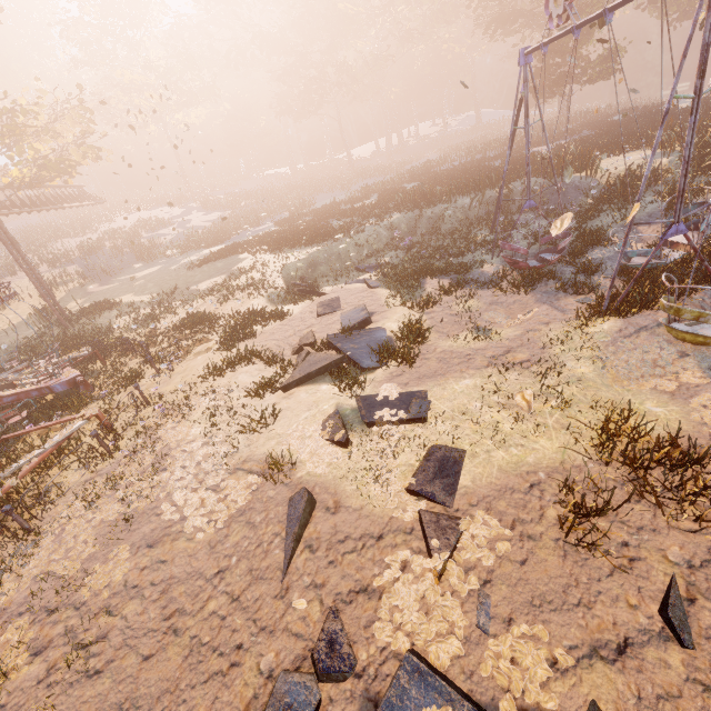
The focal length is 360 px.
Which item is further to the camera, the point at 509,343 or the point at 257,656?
the point at 509,343

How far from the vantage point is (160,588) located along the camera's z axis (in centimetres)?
538

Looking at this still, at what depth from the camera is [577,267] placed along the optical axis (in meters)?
11.5

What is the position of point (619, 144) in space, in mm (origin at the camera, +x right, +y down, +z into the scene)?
(14913, -11899, 20094)

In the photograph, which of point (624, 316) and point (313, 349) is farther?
point (313, 349)

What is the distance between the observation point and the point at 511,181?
20875mm

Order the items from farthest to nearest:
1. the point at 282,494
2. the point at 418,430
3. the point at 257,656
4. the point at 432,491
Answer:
the point at 418,430 > the point at 282,494 > the point at 432,491 > the point at 257,656

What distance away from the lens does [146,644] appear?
4746mm

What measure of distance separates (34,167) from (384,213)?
24634 millimetres

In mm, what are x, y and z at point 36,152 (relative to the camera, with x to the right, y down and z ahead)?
(-22475, -14267, 25016)

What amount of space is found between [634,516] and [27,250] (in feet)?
187

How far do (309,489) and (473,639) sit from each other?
3.37 metres

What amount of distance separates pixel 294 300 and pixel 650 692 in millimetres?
15025

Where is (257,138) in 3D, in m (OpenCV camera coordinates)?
(-16.39, -36.22, 59.28)

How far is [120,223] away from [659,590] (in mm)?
59120

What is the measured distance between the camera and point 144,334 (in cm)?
1631

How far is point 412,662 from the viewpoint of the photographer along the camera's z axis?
3.77 m

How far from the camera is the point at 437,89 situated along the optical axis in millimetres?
77125

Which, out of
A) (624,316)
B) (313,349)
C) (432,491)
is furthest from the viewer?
(313,349)

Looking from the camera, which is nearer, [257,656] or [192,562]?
[257,656]

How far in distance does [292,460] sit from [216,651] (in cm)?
317

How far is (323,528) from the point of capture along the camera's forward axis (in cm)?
569

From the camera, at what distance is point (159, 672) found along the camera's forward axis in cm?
450
